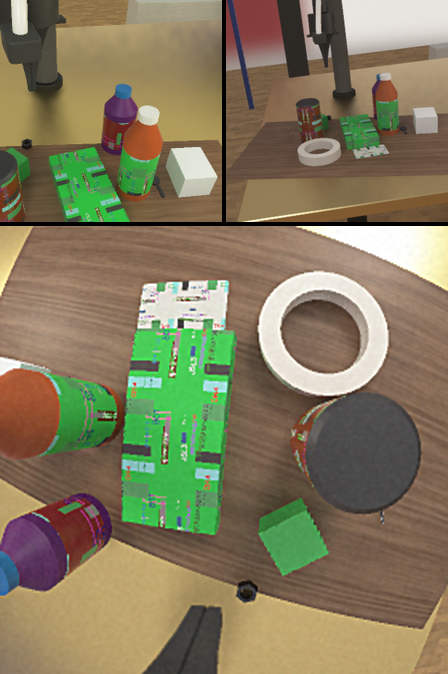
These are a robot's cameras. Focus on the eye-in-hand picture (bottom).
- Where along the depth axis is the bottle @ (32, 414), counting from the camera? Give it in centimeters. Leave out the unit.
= 17.0
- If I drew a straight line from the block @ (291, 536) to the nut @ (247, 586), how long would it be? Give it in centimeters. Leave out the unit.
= 8.2
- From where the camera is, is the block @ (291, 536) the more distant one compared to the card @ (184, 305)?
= no
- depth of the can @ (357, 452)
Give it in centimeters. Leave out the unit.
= 14.9
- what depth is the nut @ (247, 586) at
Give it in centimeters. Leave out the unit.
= 28.1
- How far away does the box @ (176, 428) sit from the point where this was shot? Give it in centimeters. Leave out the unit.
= 26.0
